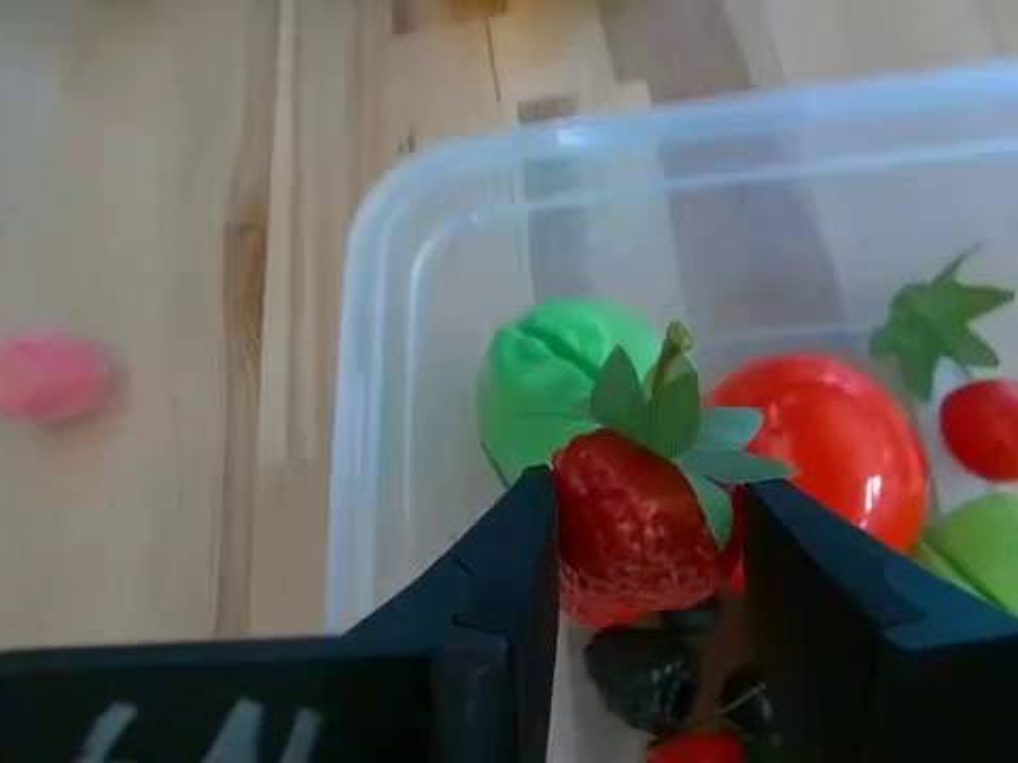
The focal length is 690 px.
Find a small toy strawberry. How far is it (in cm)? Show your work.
Pixel: (643, 469)
Opposite edges: (574, 441), (731, 533)
Size in the image = √((731 - 574)² + (533 - 441)²) = 182 px
Physical size ≈ 2.7 cm
Distance = focal length × physical size / size in the image = 690 × 2.7 / 182 = 10.2 cm
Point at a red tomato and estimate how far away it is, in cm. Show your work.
Pixel: (995, 414)
Opposite edges: (996, 380), (996, 480)
Size in the image = 480 - 380 = 100 px
Physical size ≈ 2.5 cm
Distance = focal length × physical size / size in the image = 690 × 2.5 / 100 = 17.2 cm
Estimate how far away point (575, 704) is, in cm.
17.1
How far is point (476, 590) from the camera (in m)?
0.068
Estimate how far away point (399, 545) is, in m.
0.189
